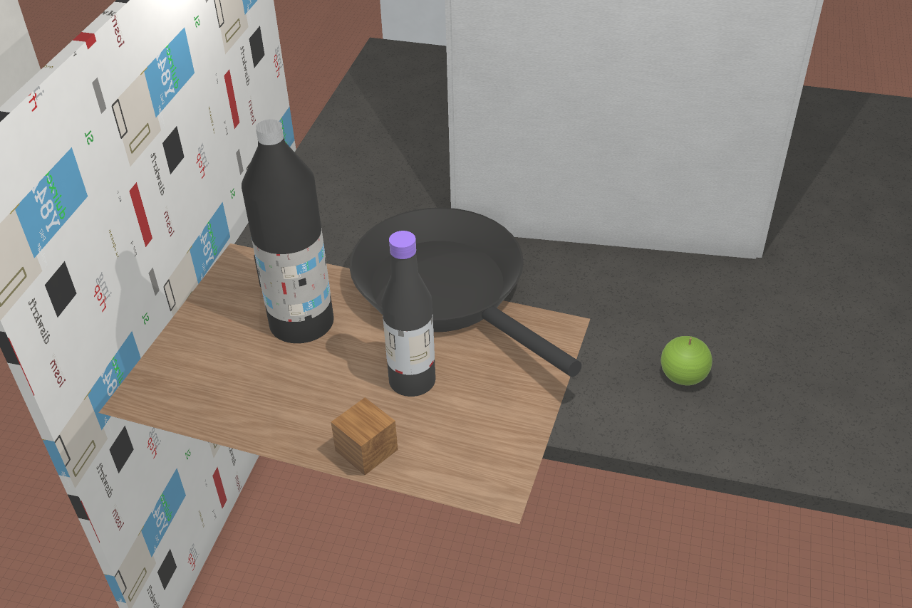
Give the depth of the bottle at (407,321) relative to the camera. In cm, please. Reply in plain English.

The distance from the camera to the bottle at (407,321) is 120 cm.

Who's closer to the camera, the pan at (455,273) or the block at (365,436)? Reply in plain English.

Of the pan at (455,273) and the block at (365,436), the shallower in depth is the block.

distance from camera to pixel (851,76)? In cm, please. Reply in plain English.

The distance between the lens and pixel (851,76) is 345 cm.

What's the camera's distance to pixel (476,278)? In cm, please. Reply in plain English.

The camera depth at pixel (476,278) is 144 cm.

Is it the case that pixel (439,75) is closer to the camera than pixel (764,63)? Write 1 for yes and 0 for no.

0

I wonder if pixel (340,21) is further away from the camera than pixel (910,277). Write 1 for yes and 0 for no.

1

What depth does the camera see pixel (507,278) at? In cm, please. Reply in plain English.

Seen from the camera, pixel (507,278) lies at a depth of 143 cm.

